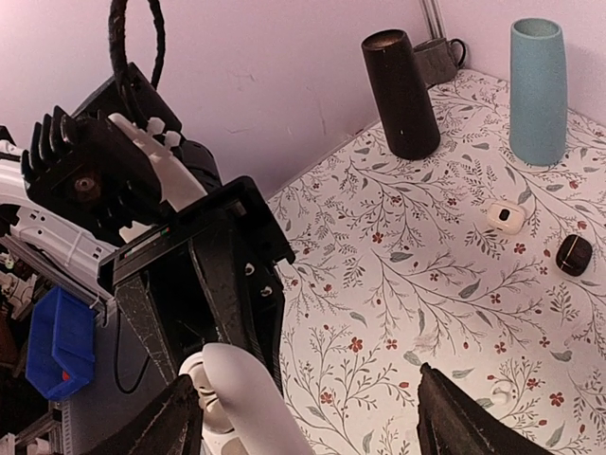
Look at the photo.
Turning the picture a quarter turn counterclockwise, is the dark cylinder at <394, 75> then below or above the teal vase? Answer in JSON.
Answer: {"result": "below"}
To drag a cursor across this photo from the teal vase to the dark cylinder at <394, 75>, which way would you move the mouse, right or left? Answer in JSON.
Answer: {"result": "left"}
